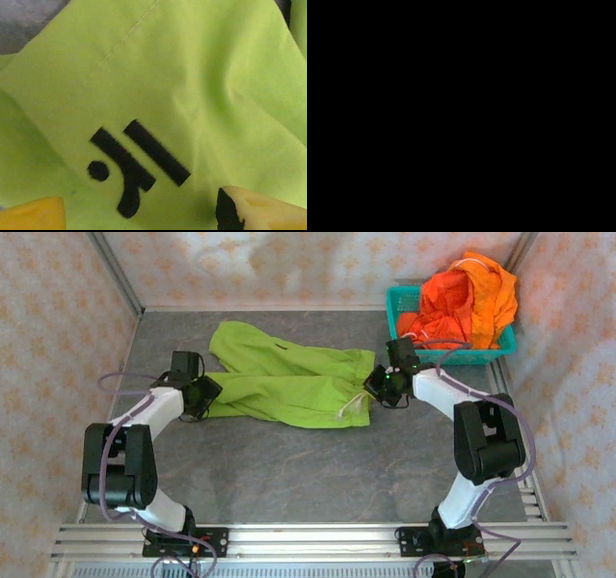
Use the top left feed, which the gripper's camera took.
[INFO] left/right shift for the black logo at (133, 164): 0.2 centimeters left.
[INFO] remaining stroke from fingertips to the black logo at (133, 164): 1.3 centimeters.
[INFO] wrist-cam vertical offset from the tool axis to the black logo at (133, 164): 0.5 centimeters up.
